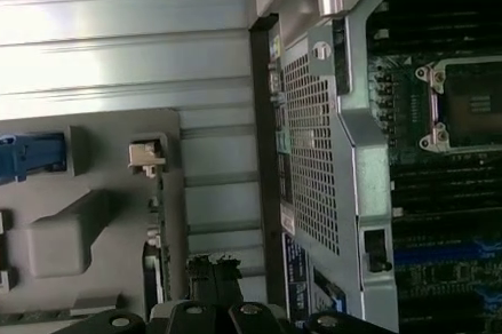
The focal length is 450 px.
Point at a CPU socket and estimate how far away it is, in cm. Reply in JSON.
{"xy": [481, 96], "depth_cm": 35.5}
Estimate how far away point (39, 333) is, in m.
0.363
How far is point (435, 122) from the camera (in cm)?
35.3
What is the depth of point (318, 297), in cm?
34.2
